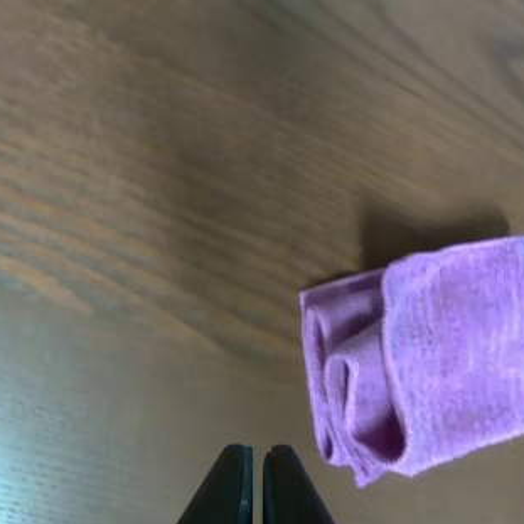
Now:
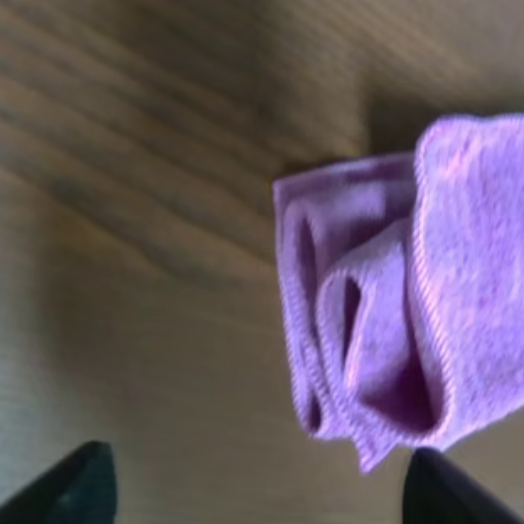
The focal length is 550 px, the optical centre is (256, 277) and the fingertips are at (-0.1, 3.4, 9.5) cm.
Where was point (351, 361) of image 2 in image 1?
[348, 412]
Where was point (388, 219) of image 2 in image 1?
[374, 317]
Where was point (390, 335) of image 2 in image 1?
[378, 395]
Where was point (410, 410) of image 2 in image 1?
[390, 446]
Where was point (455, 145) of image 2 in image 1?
[415, 270]
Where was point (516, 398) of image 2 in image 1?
[473, 441]
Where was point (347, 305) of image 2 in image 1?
[345, 376]
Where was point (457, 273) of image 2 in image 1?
[423, 353]
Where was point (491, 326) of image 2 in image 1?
[453, 389]
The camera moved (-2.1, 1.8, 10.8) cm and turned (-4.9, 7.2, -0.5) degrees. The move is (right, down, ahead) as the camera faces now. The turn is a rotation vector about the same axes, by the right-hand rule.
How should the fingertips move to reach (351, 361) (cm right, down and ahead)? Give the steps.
Same point in image 1: (348, 412)
Lens distortion: small
Corrected for the turn = (348, 412) rotated by (4.9, -7.2, 0.5) degrees = (276, 362)
Disparity in x = 276 − 351 = -75 px
Pixels from centre = 276 − 256 = 20 px
Depth = (focal length × move right − pixels from centre × move ahead) ÷ disparity = (550 × (-2.1) − 20 × 10.8) ÷ (-75) = (-1155 − 216) ÷ (-75) = -1371 ÷ (-75) = 18.3 cm
Right of the camera = (x − centre x) × depth ÷ focal length = (351 − 256) × 18.3 ÷ 550 = 3.2 cm
Down from the camera = (y − centre y) × depth ÷ focal length = (361 − 277) × 18.3 ÷ 550 = 2.8 cm
From the fingertips = (right, down, depth) − fingertips = (3.2, 2.8, 18.3) − (-0.1, 3.4, 9.5) = (3.3, -0.6, 8.8) cm
Between the fingers? no
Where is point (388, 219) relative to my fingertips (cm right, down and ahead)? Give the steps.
Same point in image 1: (374, 317)
Lens distortion: small
Corrected for the turn = (374, 317) rotated by (4.9, -7.2, 0.5) degrees = (303, 270)
Disparity in x = 303 − 388 = -85 px
Pixels from centre = 303 − 256 = 47 px
Depth = (focal length × move right − pixels from centre × move ahead) ÷ disparity = (550 × (-2.1) − 47 × 10.8) ÷ (-85) = (-1155 − 507.6) ÷ (-85) = -1662.6 ÷ (-85) = 19.6 cm
Right of the camera = (x − centre x) × depth ÷ focal length = (388 − 256) × 19.6 ÷ 550 = 4.7 cm
Down from the camera = (y − centre y) × depth ÷ focal length = (219 − 277) × 19.6 ÷ 550 = -2.1 cm
From the fingertips = (right, down, depth) − fingertips = (4.7, -2.1, 19.6) − (-0.1, 3.4, 9.5) = (4.8, -5.5, 10.1) cm
Between the fingers? no
